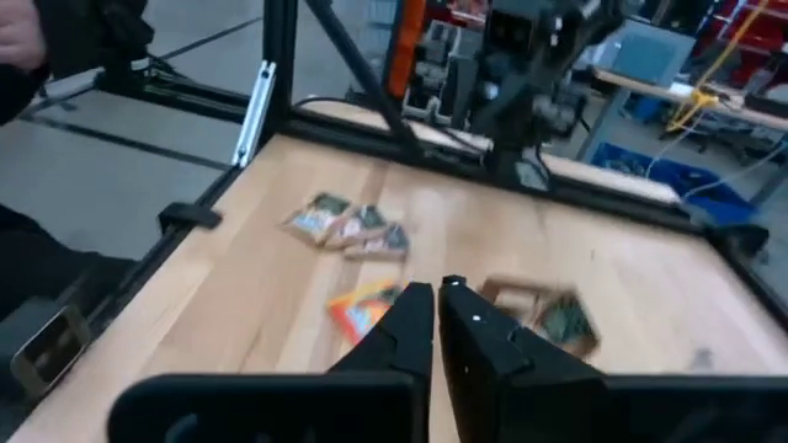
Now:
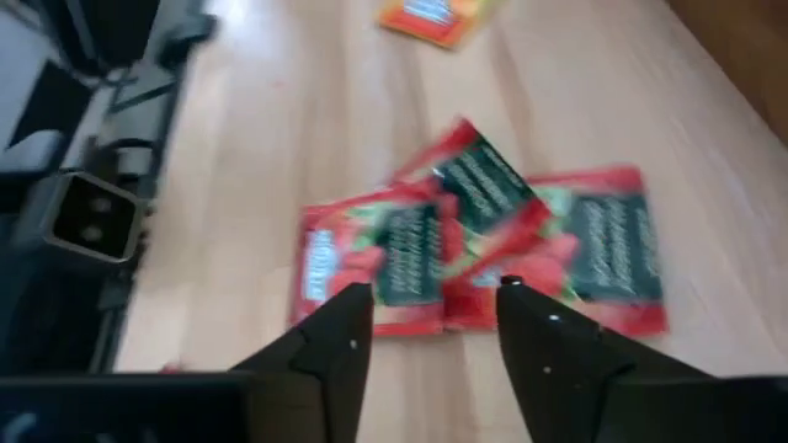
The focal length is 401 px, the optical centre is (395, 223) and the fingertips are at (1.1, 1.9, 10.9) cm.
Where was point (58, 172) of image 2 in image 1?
[53, 304]
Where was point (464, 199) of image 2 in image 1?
out of view
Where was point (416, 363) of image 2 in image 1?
out of view
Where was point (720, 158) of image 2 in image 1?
out of view
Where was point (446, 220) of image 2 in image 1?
out of view
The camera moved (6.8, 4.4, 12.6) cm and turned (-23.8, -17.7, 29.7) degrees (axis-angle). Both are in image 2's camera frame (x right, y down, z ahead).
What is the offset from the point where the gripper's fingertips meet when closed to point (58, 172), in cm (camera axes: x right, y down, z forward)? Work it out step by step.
Same point in image 1: (53, 304)
Lens distortion: small
Without the rotation = (53, 304) rotated by (23.8, 17.7, -29.7) degrees = (262, 240)
Parallax in x = 262 − 58 = 204 px
Pixels from centre = 262 − 395 = -133 px
Depth = (focal length × move right − pixels from centre × move ahead) / parallax = (401 × 6.8 − (-133) × 12.6) / 204 = (2726.8 − (-1675.8)) / 204 = 4402.6 / 204 = 21.6 cm
Right of the camera ≈ -18.5 cm
Down from the camera ≈ -2.8 cm
From the fingertips = (right, down, depth) − fingertips = (-18.5, -2.8, 21.6) − (1.1, 1.9, 10.9) = (-19.6, -4.7, 10.7) cm
Is that point where the fingertips would close? no
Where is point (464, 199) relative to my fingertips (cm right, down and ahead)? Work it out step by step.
Same point in image 1: out of view, so can't triangulate
Estimated depth ≈ 16.8 cm
Right of the camera = (x − centre x) × depth / focal length = (464 − 395) × 16.8 / 401 = 2.9 cm
Down from the camera = (y − centre y) × depth / focal length = (199 − 223) × 16.8 / 401 = -1.0 cm
From the fingertips = (right, down, depth) − fingertips = (2.9, -1.0, 16.8) − (1.1, 1.9, 10.9) = (1.8, -2.9, 5.9) cm
Is that point where the fingertips would close? no
